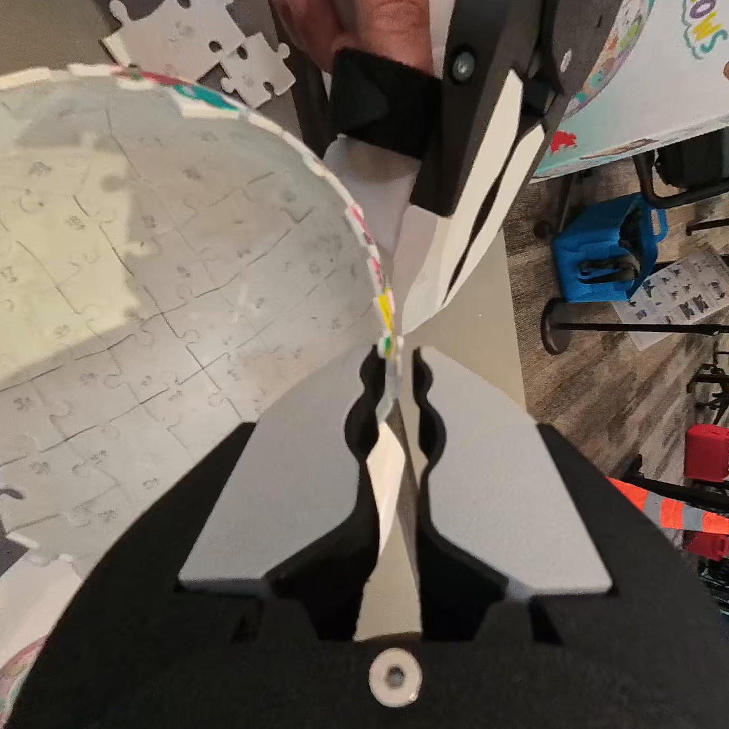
Next, the distance between the point at 348,233 and the puzzle ball @ 103,273. Use a full sentence.
Answer: The point at 348,233 and the puzzle ball @ 103,273 are 8.1 cm apart.
Next, the distance between the point at 355,193 and the point at 231,527. Use a full sentence.
Answer: The point at 355,193 and the point at 231,527 are 12.2 cm apart.
Next, the distance between the point at 332,2 and the point at 259,554. Use a full sentence.
Answer: The point at 332,2 and the point at 259,554 are 17.8 cm apart.
Next, the distance between the point at 217,504 and the point at 648,441. Use a full sentence.
Answer: The point at 217,504 and the point at 648,441 are 333.9 cm apart.
what depth is the point at 355,193 at
Use a full sentence.
Answer: Along the camera's viewing axis, the point at 355,193 is 15.4 cm out.
I want to know how far the point at 231,527 is from the camera. Use a full sentence.
Answer: The depth of the point at 231,527 is 7.2 cm.
